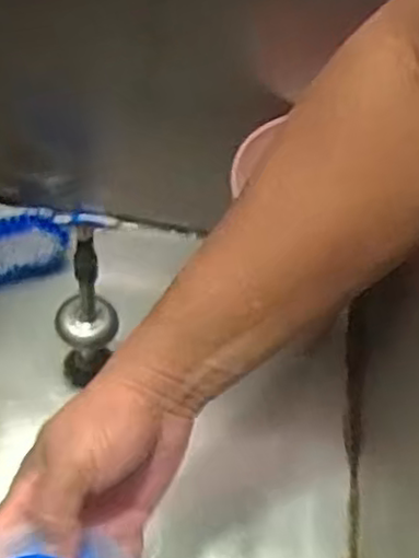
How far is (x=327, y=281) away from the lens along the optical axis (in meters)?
0.37

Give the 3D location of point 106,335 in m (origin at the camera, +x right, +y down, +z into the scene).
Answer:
(-0.090, 0.049, 0.639)

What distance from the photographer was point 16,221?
71.8 centimetres

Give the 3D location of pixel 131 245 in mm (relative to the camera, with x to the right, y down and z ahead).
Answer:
(-83, -34, 791)

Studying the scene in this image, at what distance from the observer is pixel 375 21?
1.199 feet

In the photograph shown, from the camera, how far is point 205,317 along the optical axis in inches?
14.75

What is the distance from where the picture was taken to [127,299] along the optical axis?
0.75m

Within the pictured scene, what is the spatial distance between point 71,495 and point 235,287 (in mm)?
128

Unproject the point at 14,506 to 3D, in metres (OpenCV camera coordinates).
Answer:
(-0.099, 0.115, 0.363)

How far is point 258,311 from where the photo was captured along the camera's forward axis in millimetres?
376

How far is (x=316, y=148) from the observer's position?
363 mm

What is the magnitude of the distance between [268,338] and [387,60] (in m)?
0.14

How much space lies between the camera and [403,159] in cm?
35.7

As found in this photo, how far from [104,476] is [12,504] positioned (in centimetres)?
5.4

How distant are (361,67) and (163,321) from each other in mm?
151

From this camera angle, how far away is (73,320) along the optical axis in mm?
625
